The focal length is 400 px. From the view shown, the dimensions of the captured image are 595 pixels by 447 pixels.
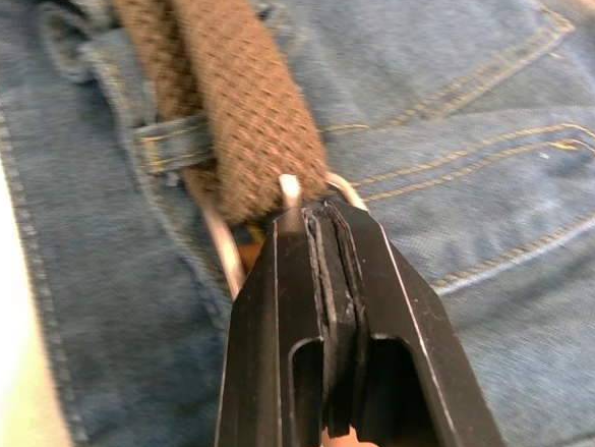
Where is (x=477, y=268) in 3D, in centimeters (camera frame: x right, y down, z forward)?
(5.7, 1.4, 12.6)

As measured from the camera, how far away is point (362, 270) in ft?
0.219

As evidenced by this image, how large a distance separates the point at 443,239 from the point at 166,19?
0.106m

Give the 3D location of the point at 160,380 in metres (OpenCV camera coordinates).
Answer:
(-0.033, 0.038, 0.095)

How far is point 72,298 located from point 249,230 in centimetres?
4.9

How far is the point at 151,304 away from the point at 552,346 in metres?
0.116

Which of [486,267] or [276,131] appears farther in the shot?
[486,267]

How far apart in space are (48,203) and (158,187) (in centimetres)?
3.1

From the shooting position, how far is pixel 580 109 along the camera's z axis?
176 mm

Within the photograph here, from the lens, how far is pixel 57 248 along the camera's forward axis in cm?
10.5

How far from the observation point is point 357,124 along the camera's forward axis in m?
0.140

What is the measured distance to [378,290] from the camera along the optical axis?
64 millimetres

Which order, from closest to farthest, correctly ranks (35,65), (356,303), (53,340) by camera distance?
(356,303) → (53,340) → (35,65)

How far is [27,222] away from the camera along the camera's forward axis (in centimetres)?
10.7

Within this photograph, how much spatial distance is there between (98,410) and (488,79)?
0.188 meters

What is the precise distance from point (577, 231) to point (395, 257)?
0.361ft

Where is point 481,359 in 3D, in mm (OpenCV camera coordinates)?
(52, 39, 114)

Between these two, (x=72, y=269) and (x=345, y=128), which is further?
(x=345, y=128)

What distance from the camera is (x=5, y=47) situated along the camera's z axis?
0.415 feet

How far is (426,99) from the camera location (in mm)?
160

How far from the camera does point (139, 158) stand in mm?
110

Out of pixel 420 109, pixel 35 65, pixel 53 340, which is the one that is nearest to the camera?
pixel 53 340

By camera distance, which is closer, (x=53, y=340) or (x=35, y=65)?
(x=53, y=340)
